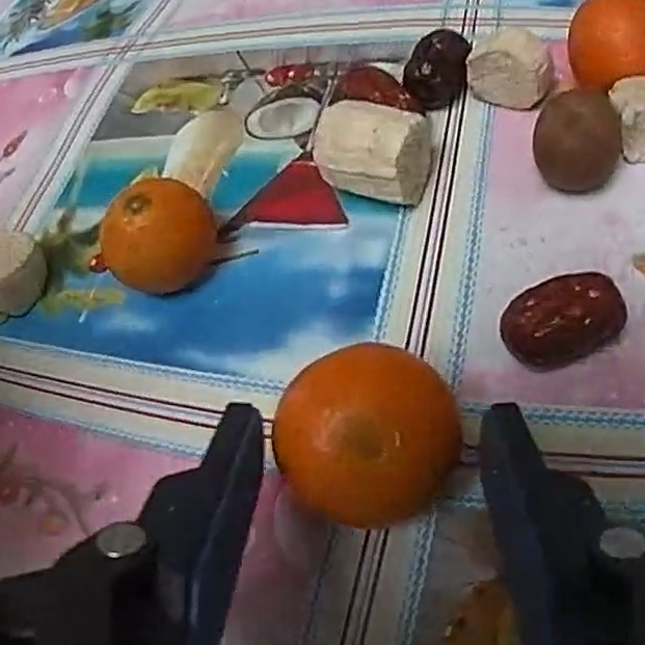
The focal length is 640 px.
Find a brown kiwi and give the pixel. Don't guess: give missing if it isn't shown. (575, 139)
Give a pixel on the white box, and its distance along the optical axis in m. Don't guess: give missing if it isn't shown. missing
